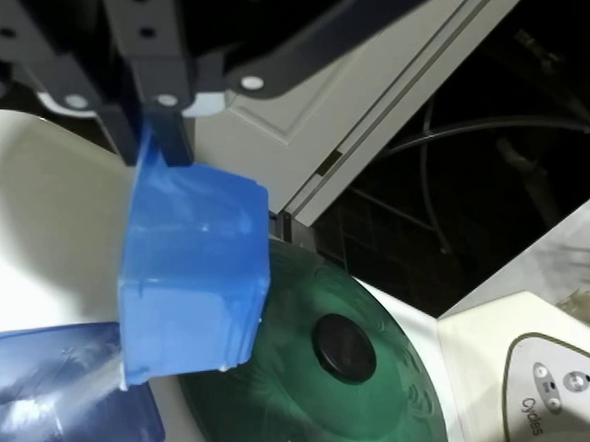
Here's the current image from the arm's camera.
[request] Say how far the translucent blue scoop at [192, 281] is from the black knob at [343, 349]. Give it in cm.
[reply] 29.2 centimetres
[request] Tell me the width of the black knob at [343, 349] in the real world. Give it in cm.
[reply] 5.4 centimetres
